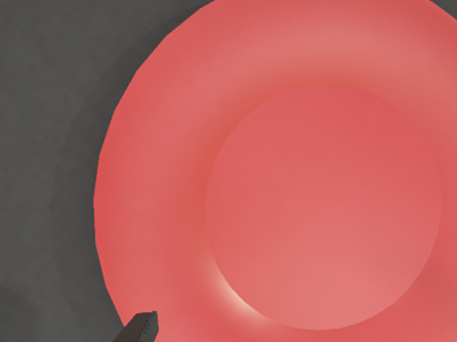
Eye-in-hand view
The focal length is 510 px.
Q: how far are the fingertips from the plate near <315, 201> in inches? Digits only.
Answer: 4.1
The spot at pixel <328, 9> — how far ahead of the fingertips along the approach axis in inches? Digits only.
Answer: 4.4
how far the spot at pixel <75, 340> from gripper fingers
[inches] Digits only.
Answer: 5.1
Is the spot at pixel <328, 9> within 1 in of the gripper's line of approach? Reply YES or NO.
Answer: NO
